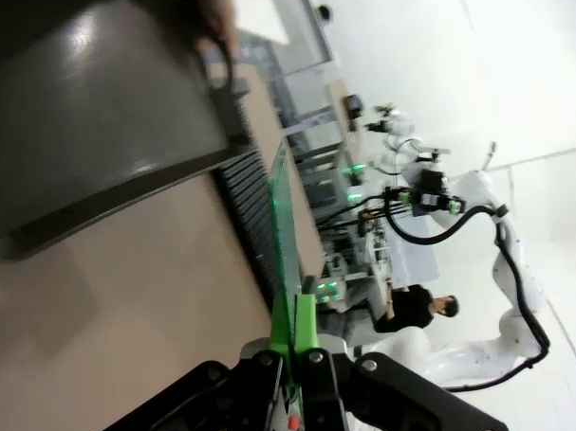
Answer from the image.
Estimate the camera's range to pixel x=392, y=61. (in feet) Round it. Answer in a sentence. Pixel x=392, y=61 is at a depth of 12 feet.
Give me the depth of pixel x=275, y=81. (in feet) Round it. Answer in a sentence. Relative to the camera, pixel x=275, y=81 sits at a depth of 12 feet.
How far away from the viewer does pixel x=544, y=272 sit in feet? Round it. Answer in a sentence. From the lens, pixel x=544, y=272 is about 11 feet away.
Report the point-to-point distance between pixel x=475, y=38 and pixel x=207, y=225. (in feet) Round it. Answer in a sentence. Measured point to point, pixel x=475, y=38 and pixel x=207, y=225 are 14 feet apart.
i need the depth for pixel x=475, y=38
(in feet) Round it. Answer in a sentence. The z-distance from the camera to pixel x=475, y=38 is 11 feet.
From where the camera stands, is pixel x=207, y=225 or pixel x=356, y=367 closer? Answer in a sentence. Out of pixel x=207, y=225 and pixel x=356, y=367, closest to the camera is pixel x=356, y=367.
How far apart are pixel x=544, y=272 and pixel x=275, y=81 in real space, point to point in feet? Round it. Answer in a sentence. Measured in 3D, the distance from pixel x=544, y=272 to pixel x=275, y=81 is 13 feet.
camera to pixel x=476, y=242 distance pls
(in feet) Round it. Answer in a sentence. In this image, the depth of pixel x=476, y=242 is roughly 14 feet.
